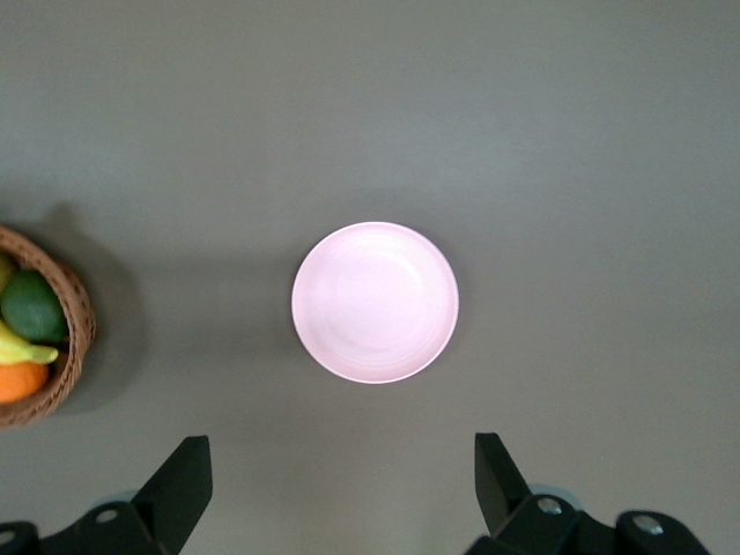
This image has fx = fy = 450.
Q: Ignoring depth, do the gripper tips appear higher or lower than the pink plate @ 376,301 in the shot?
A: The gripper tips are lower in the shot.
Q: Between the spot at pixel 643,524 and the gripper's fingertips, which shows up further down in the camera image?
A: In the camera image, the spot at pixel 643,524 appears further down.
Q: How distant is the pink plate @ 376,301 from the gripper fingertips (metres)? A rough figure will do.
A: Estimated at 0.39 m.
